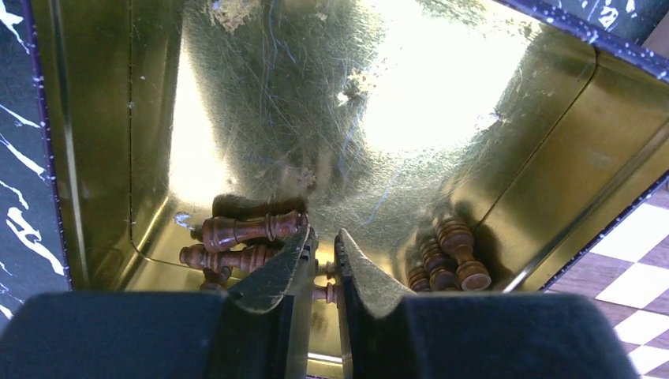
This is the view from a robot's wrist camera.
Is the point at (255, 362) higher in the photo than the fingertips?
Nope
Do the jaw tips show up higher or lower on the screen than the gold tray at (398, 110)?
Lower
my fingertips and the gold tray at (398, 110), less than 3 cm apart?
Nope
